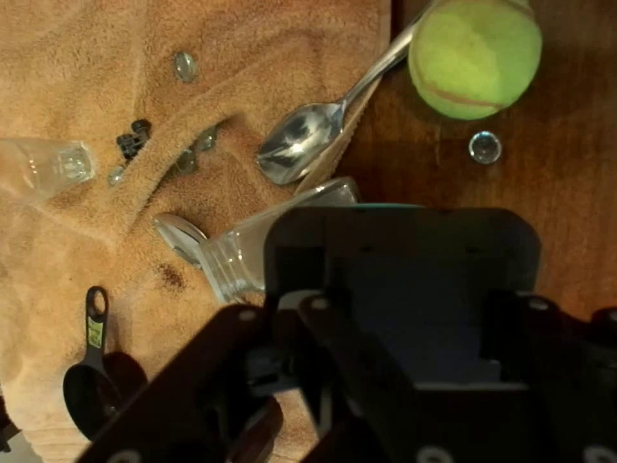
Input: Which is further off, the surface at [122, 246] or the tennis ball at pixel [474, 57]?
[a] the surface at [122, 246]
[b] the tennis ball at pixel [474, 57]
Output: a
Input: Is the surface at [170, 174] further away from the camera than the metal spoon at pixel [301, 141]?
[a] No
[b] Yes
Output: b
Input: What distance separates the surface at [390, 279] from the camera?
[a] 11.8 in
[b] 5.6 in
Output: b
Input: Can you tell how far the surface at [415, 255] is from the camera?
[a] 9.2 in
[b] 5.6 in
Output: b
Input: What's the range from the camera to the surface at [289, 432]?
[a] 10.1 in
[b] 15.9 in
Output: b
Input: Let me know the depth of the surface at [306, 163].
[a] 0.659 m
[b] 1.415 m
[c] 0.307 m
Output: c
